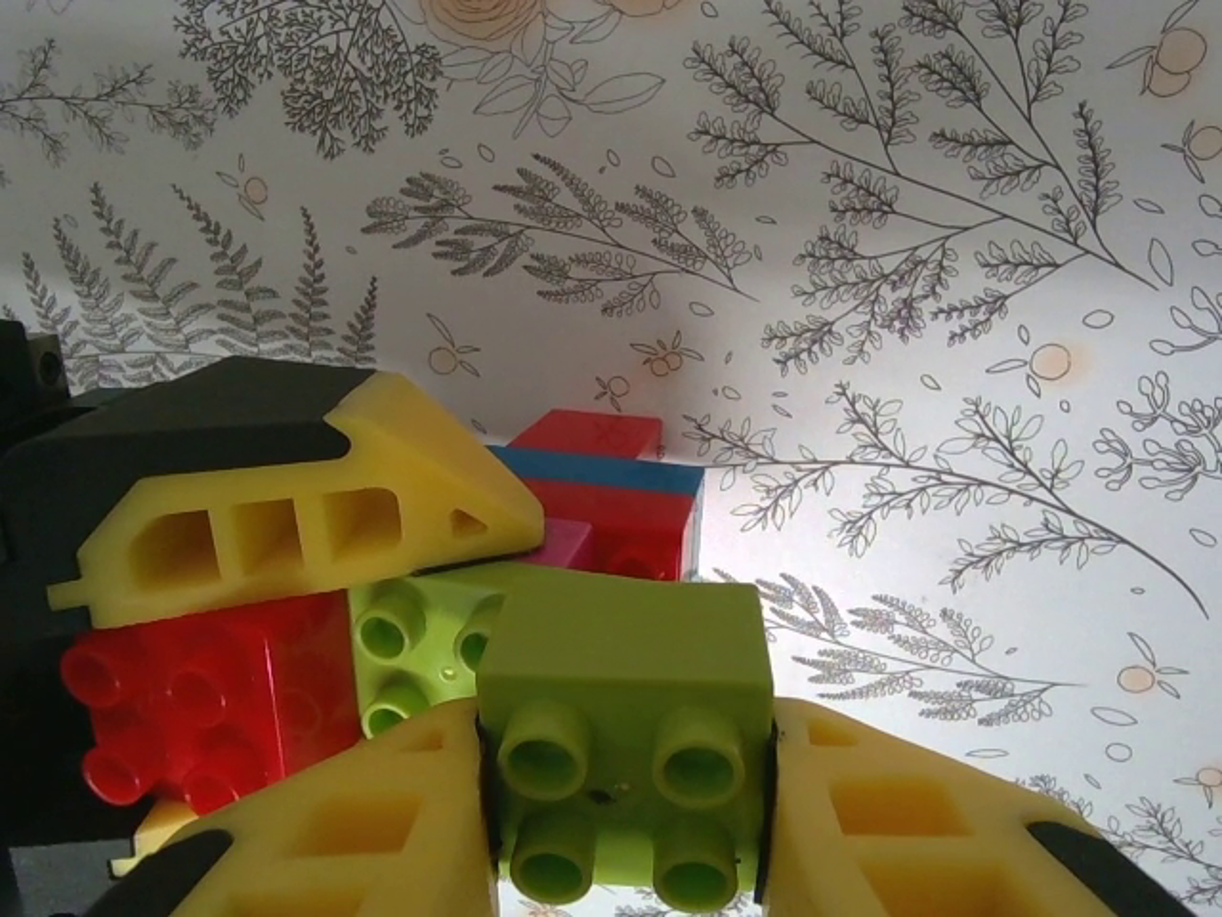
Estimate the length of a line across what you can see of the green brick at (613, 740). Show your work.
Real size ≈ 3.0 cm
Endpoints: (487, 732), (767, 750)
Size in the image = √((767 - 487)² + (750 - 732)²) = 281 px
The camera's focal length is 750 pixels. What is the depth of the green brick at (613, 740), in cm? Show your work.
Distance = focal length × real size / size in the image = 750 × 3.0 / 281 = 8.0 cm
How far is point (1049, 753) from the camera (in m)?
0.207
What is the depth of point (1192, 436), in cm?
17.9
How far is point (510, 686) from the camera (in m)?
0.079
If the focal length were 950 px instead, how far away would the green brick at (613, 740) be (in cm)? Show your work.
Distance = focal length × real size / size in the image = 950 × 3.0 / 281 = 10.1 cm
